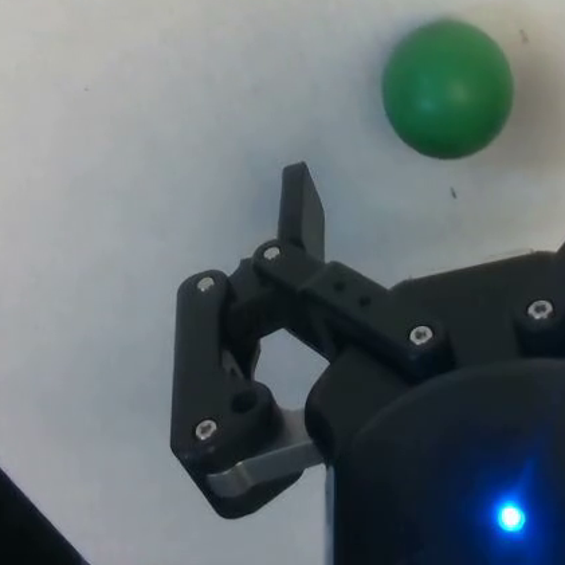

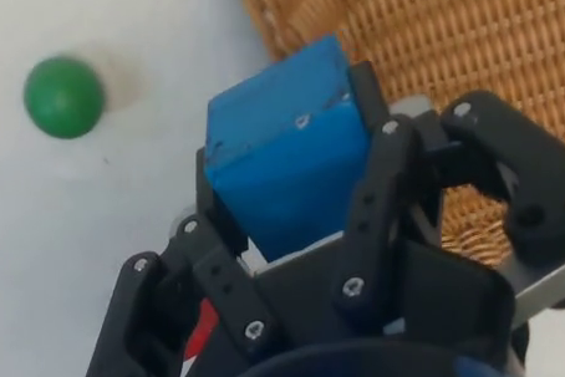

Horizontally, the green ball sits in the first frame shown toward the right.
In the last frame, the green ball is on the left.
